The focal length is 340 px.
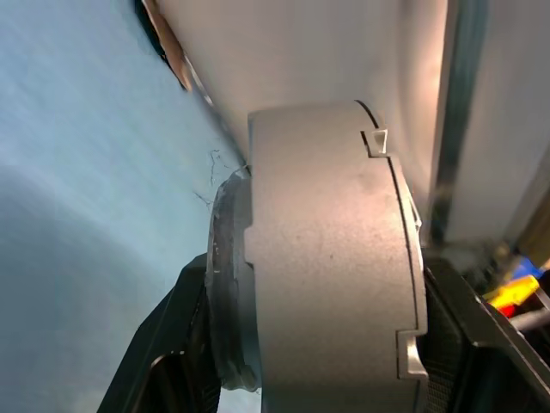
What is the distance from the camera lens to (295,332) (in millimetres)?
61

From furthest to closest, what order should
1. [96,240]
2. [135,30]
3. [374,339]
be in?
[135,30] > [96,240] > [374,339]

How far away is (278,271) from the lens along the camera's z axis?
0.063 m

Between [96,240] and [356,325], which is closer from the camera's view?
[356,325]

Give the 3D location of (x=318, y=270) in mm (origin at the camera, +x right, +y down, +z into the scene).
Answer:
(8, 12, 63)

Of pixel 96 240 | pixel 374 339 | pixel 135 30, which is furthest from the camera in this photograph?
pixel 135 30

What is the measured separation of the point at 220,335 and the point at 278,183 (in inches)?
1.36

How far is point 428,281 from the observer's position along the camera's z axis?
7.4 centimetres

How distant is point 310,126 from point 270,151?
0.45 inches

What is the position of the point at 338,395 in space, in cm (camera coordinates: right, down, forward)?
(1.1, 3.5, 6.2)

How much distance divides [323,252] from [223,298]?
24mm

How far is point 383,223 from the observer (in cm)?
6.7

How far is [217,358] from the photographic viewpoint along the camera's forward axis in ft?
0.240

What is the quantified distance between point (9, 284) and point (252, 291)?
0.101 meters

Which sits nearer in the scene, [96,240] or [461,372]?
[461,372]

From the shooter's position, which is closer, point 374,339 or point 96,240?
point 374,339

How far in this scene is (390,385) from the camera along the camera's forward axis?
2.41 inches

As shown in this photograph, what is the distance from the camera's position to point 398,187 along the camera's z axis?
0.069 meters

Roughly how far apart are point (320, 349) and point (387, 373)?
1.3cm

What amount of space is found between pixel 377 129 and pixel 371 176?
0.039 feet

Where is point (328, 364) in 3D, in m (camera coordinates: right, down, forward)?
(0.009, 0.028, 0.061)

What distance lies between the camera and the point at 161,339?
63 mm

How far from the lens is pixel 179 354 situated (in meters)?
0.061
